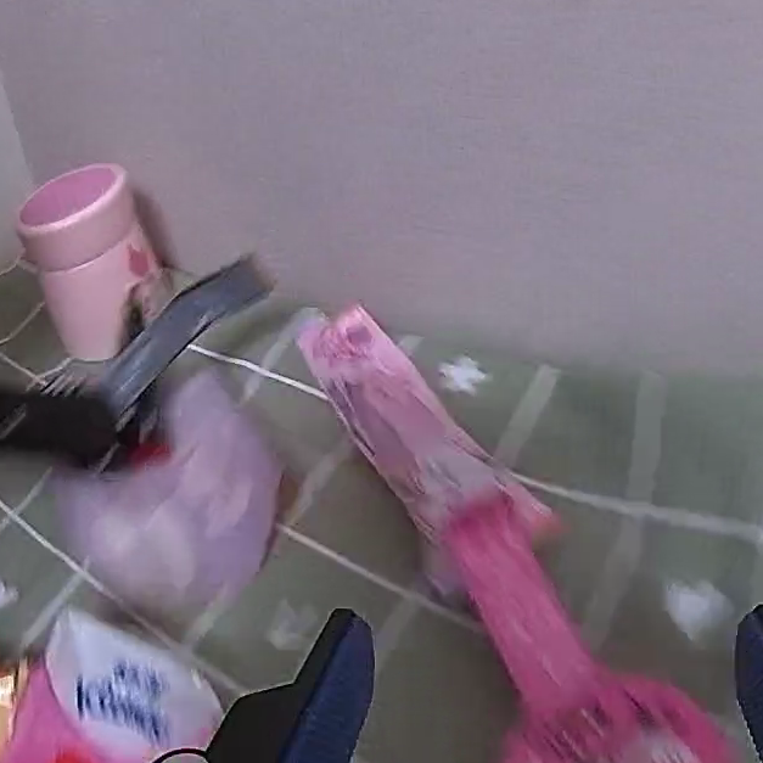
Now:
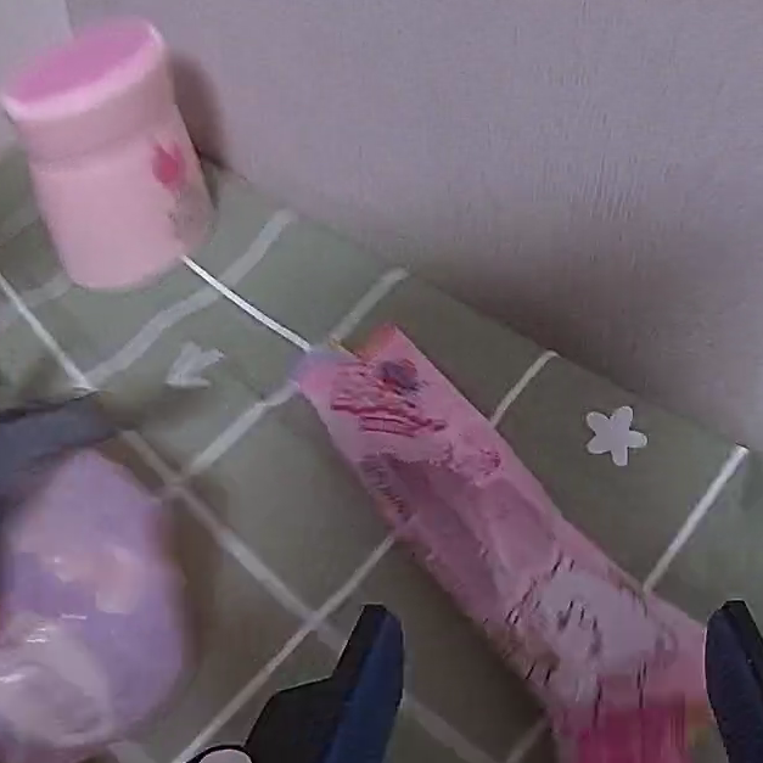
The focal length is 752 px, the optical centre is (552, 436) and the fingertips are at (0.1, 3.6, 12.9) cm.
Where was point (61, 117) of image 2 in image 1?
[58, 228]
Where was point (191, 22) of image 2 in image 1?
[142, 162]
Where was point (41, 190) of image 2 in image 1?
[46, 287]
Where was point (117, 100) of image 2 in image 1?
[99, 213]
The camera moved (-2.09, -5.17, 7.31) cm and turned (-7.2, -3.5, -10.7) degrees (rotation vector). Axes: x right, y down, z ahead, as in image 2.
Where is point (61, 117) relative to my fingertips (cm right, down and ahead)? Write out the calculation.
Match in image 1: (58, 228)
Lens distortion: large, but it has little effect on this depth
With the camera's turn undone = (58, 228) rotated by (7.2, 3.5, 10.7) degrees = (154, 45)
Parallax in x = 154 - 61 = 93 px
Pixels from centre = 154 - 552 = -398 px
Depth = (focal length × move right - pixels from centre × move ahead) / parallax = (752 × (-2.09) - (-398) × 7.31) / 93 = (-1571.68 - (-2909.38)) / 93 = 1337.7 / 93 = 14.4 cm
Right of the camera ≈ -12.1 cm
Down from the camera ≈ -7.9 cm
From the fingertips = (right, down, depth) - fingertips = (-12.1, -7.9, 14.4) - (0.1, 3.6, 12.9) = (-12.2, -11.5, 1.5) cm
Between the fingers? no
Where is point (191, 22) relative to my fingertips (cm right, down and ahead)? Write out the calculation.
Match in image 1: (142, 162)
Lens distortion: too large to triangulate
Depth ≈ 18.2 cm
Right of the camera ≈ -10.9 cm
Down from the camera ≈ -12.5 cm
From the fingertips = (right, down, depth) - fingertips = (-10.9, -12.5, 18.2) - (0.1, 3.6, 12.9) = (-11.0, -16.1, 5.3) cm
Between the fingers? no
